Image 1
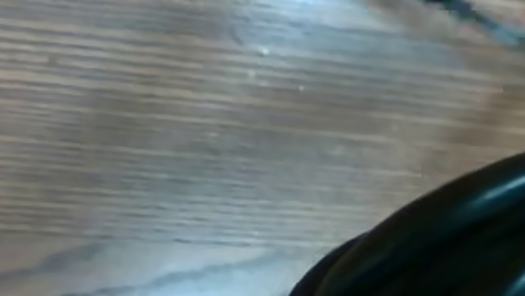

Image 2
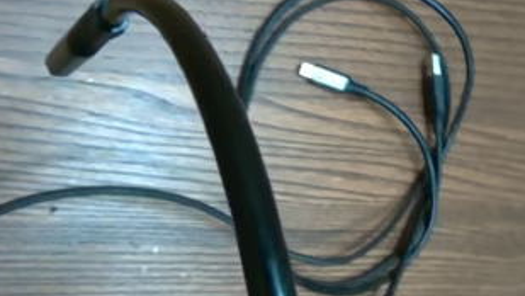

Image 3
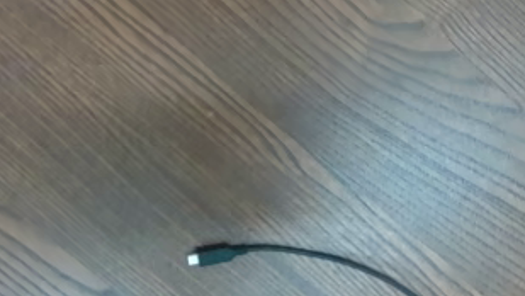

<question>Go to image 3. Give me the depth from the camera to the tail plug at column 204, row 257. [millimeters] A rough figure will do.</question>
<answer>389 mm</answer>
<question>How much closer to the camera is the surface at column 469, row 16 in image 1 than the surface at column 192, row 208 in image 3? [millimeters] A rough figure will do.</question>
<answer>175 mm</answer>
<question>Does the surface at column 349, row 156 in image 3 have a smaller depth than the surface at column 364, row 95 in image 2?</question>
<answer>No</answer>
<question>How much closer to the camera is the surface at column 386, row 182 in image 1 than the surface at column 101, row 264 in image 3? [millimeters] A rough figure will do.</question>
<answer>165 mm</answer>
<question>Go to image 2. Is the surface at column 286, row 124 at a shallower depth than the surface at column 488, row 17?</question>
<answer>Yes</answer>
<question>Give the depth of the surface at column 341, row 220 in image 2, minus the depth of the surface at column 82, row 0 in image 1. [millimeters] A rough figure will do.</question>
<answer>122 mm</answer>
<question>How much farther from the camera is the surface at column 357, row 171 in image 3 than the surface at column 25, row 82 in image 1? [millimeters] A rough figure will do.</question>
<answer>178 mm</answer>
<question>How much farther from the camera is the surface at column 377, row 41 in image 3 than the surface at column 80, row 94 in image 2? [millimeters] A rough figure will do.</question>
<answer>111 mm</answer>
